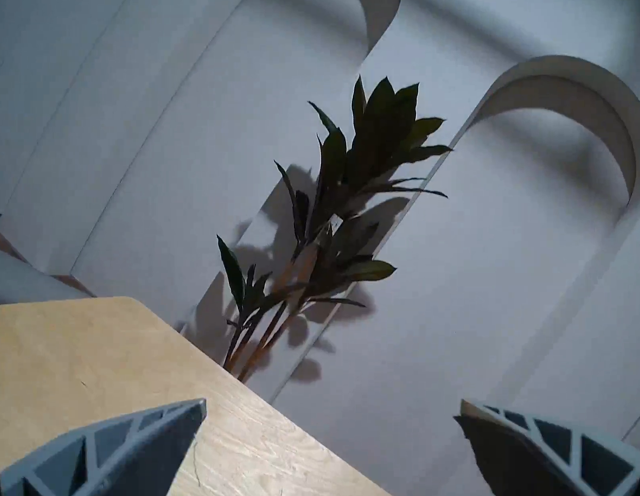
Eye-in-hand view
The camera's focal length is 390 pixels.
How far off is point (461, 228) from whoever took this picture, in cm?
I'd estimate 169.0 cm.
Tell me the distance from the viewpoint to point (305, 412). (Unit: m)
Roughly 1.742 m from the viewpoint.
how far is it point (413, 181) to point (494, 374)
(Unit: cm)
Approximately 91.6 cm.
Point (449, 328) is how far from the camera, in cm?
I'd estimate 166.1 cm.
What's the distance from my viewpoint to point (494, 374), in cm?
160.4 cm from the camera.
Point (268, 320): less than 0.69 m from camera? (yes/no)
No.
